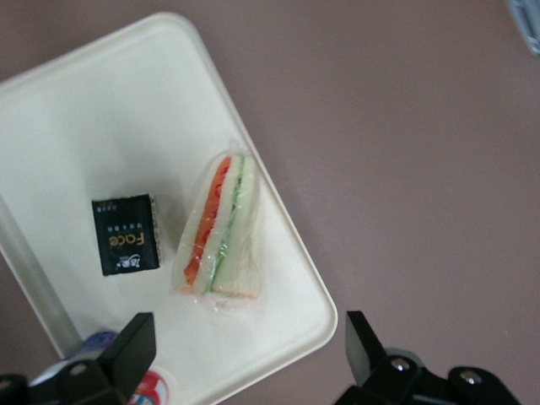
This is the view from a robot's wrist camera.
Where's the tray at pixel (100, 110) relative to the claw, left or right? left
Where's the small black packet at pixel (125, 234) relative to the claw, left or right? left
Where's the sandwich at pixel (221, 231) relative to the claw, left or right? left
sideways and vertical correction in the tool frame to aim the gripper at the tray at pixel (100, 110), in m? 0.167 m to the left, 0.125 m up
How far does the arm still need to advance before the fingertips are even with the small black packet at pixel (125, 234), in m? approximately 0.151 m
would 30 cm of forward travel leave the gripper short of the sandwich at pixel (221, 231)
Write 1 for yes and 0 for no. 0
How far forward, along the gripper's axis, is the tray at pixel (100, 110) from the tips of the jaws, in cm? approximately 19.0 cm
